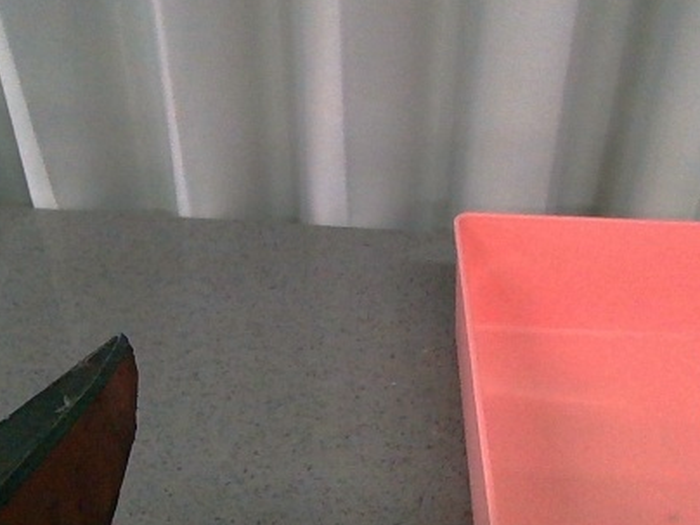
Q: To center the gripper's aim on the tray at pixel x=607, y=498, which vertical direction in the camera picture?
A: Down.
Q: How far is the tray at pixel x=607, y=498 from where the picture was taken in mm? No need to be exact.
A: 412 mm.
